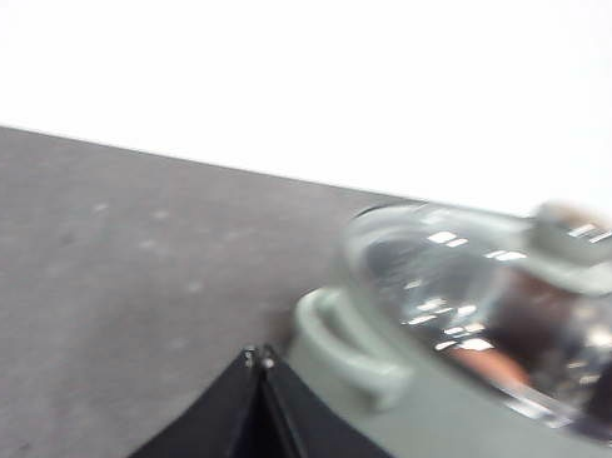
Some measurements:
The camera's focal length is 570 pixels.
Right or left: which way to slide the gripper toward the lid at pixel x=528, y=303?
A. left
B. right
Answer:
B.
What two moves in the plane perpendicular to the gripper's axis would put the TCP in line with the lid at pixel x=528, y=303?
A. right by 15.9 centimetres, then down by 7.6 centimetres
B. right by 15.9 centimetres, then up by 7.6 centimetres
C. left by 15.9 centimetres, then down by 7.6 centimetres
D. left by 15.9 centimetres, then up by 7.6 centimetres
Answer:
A.
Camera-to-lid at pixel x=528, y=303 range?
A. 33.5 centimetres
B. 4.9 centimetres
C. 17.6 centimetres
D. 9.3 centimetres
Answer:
A.
